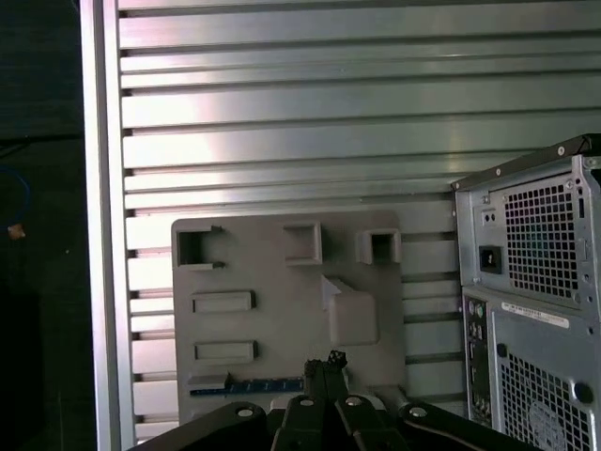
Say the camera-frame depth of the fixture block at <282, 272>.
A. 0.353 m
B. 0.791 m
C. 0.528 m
A
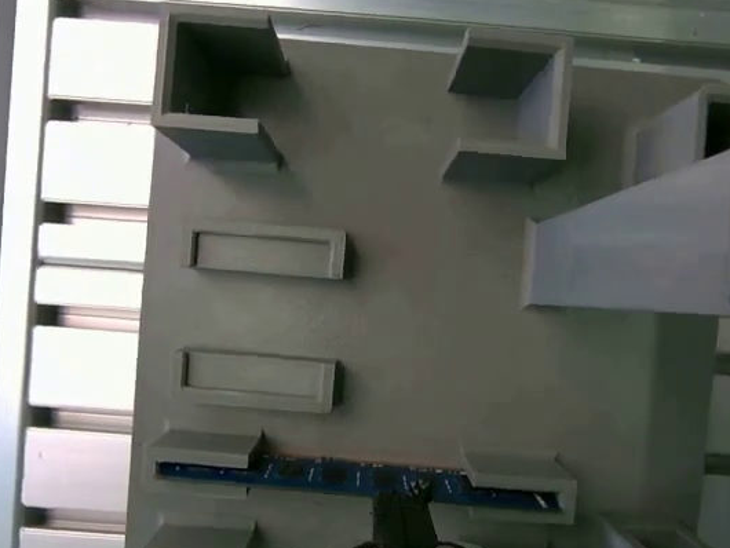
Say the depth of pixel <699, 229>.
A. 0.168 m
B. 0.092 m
B
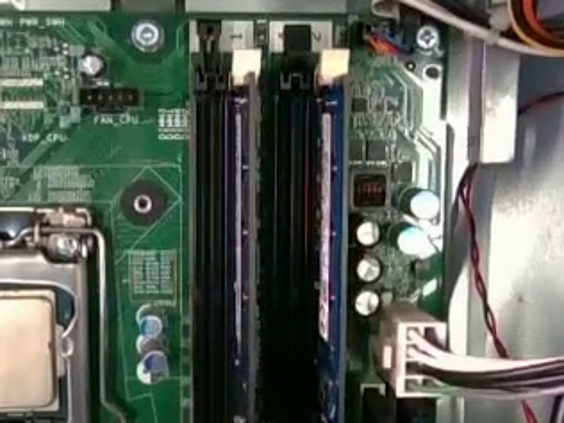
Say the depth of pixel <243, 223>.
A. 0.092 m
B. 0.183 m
B
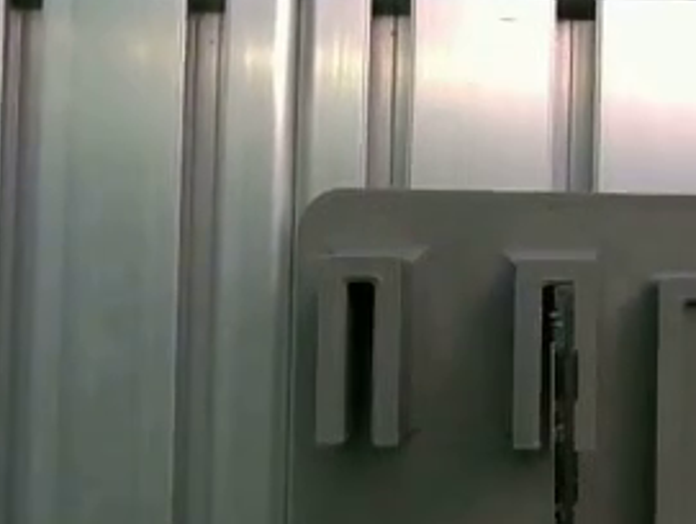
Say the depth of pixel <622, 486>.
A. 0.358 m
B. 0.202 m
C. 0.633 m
B
